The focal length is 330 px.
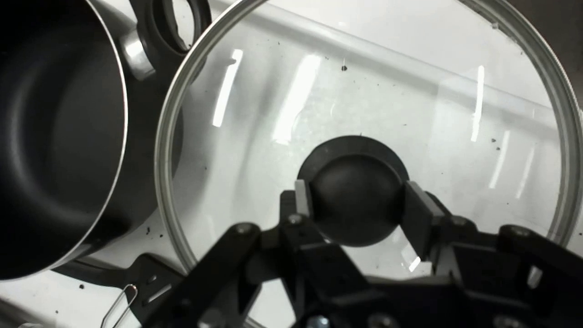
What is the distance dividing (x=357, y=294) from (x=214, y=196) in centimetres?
26.2

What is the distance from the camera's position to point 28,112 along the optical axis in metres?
0.375

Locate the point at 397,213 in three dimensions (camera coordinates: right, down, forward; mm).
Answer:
(51, 23, 162)

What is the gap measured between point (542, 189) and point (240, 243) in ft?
0.871

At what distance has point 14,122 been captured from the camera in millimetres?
374

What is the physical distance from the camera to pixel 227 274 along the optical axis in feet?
0.315

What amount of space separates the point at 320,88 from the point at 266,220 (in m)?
0.133

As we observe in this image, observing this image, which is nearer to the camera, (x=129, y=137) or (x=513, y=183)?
(x=129, y=137)

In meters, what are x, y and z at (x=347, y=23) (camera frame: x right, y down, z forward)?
(0.049, -0.127, 0.300)

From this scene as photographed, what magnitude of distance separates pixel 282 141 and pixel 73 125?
24.0cm

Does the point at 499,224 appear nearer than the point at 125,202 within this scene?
No

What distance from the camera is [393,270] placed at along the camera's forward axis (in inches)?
11.43

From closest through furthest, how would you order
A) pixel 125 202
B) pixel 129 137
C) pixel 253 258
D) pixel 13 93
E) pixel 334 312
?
pixel 334 312 < pixel 253 258 < pixel 129 137 < pixel 125 202 < pixel 13 93

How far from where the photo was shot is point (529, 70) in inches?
10.62

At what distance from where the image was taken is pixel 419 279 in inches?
3.99

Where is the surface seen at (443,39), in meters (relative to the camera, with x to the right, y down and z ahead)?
(0.128, -0.107, 0.283)

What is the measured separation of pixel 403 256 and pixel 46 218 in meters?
0.365

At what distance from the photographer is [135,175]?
24.6cm

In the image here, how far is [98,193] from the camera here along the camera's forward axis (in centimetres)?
36.0

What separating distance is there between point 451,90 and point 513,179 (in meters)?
0.087

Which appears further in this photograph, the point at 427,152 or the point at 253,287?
the point at 427,152

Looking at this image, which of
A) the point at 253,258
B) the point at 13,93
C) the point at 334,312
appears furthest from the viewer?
the point at 13,93

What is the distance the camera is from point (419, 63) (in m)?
0.285
